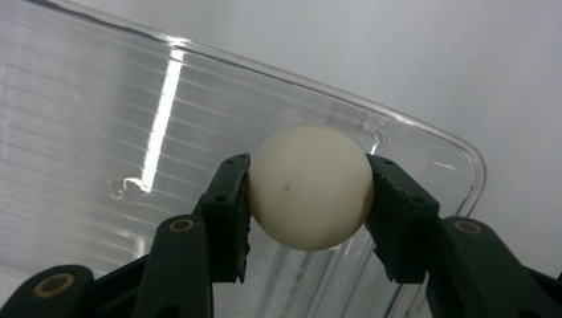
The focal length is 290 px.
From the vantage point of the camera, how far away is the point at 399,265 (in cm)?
7.2

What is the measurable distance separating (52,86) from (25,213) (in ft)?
0.264

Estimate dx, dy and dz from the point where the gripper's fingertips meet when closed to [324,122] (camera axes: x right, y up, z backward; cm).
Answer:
(1.4, 2.7, -4.2)

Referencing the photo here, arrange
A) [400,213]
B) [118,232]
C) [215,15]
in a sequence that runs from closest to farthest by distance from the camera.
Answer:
[400,213]
[215,15]
[118,232]

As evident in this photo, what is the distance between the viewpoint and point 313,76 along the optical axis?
0.495 feet

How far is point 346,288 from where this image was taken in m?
0.182

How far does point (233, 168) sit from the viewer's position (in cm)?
8.8

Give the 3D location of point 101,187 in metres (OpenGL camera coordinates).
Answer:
(-0.105, -0.016, -0.167)

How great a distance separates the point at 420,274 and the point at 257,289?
0.430 feet

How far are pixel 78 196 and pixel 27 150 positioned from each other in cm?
3.7

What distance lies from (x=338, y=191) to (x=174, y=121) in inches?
4.58

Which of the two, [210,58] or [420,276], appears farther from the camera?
[210,58]

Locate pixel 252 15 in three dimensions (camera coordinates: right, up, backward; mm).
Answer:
(-14, 73, -144)

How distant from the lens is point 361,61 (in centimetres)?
14.9

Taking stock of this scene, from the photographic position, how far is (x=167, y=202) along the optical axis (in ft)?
0.551

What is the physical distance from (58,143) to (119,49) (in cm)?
6.5

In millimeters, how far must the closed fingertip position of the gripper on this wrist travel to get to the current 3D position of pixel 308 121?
51

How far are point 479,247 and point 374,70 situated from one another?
0.111 m

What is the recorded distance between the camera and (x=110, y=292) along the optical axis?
0.060 metres

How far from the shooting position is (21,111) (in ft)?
0.514

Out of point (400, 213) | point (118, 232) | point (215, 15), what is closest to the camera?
point (400, 213)

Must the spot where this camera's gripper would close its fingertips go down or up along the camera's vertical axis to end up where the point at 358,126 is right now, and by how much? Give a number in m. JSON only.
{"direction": "up", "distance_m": 0.025}

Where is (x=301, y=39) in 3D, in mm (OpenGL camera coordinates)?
(10, 61, -147)

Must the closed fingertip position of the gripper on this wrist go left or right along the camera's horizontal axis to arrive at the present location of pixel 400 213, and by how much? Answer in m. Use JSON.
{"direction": "right", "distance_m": 0.020}

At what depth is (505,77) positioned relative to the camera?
149 mm

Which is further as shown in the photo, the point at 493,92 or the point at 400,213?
the point at 493,92

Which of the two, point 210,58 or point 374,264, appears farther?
point 374,264
